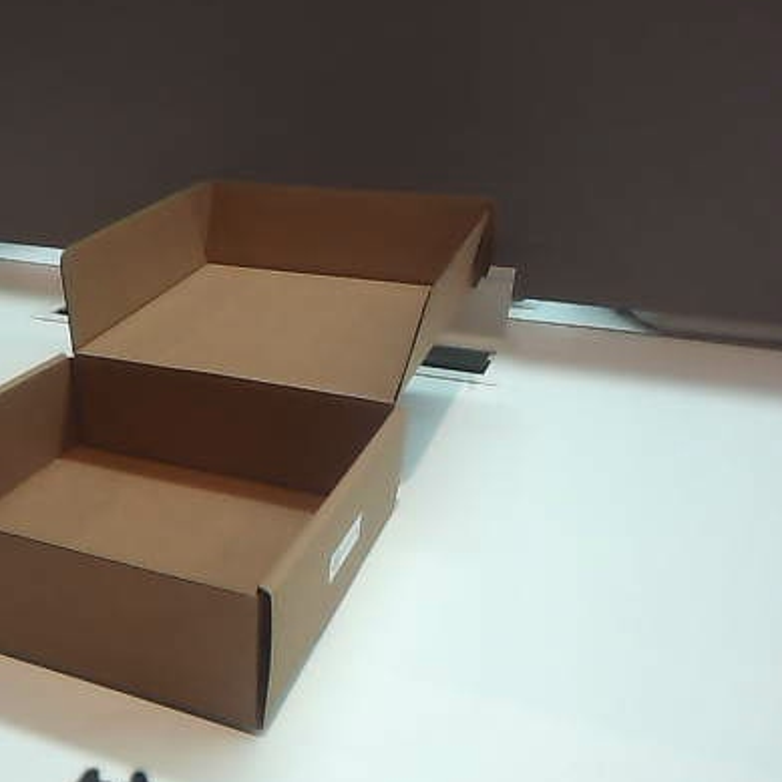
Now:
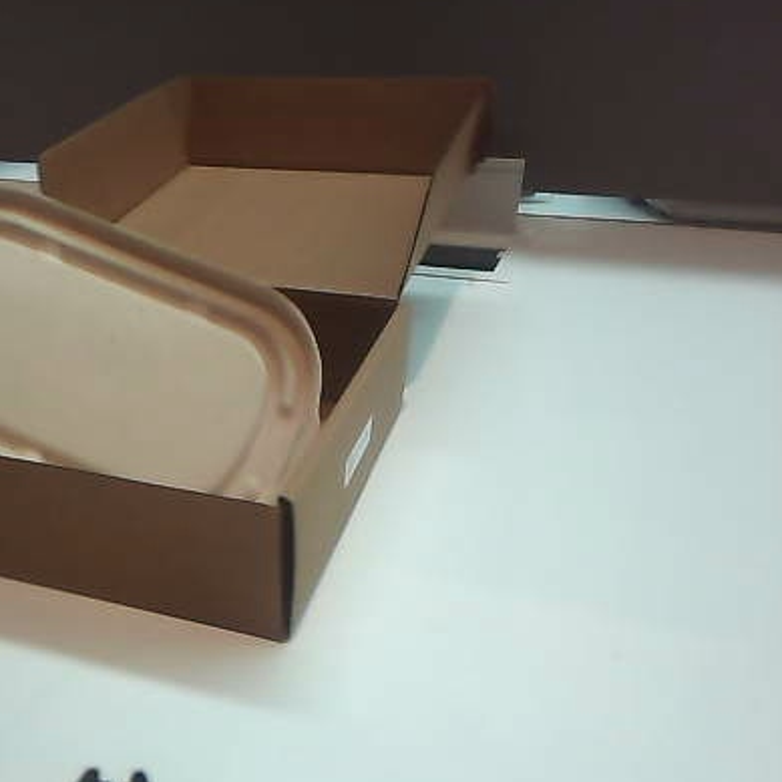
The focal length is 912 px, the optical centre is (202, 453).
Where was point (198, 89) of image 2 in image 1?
[217, 192]
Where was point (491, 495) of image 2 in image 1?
[473, 598]
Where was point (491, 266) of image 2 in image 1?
[482, 368]
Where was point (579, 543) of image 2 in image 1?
[555, 652]
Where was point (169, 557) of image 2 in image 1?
[153, 643]
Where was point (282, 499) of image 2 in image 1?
[261, 591]
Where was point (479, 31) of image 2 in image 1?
[487, 151]
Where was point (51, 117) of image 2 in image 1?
[79, 207]
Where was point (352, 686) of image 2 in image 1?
[322, 781]
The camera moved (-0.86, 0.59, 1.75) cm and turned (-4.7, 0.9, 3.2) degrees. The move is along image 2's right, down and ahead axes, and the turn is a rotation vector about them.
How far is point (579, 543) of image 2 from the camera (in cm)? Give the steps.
Same point in image 1: (555, 652)
Lens distortion: small
With the camera's turn undone = (555, 652) rotated by (4.7, -0.9, -3.2) degrees = (542, 555)
Disparity in x = 542 - 579 = -37 px
Pixels from centre = 542 - 202 = 340 px
Depth = (focal length · move right - pixels from centre · move ahead) / disparity = (912 · (-0.86) - 340 · 1.75) / (-37) = (-784.32 - 595) / (-37) = -1379.32 / (-37) = 37.3 cm
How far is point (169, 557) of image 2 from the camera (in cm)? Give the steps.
Same point in image 1: (153, 643)
Lens distortion: small
With the camera's turn undone = (153, 643) rotated by (4.7, -0.9, -3.2) degrees = (148, 569)
Disparity in x = 148 - 169 = -21 px
Pixels from centre = 148 - 202 = -54 px
Depth = (focal length · move right - pixels from centre · move ahead) / disparity = (912 · (-0.86) - (-54) · 1.75) / (-21) = (-784.32 - (-94.5)) / (-21) = -689.82 / (-21) = 32.8 cm
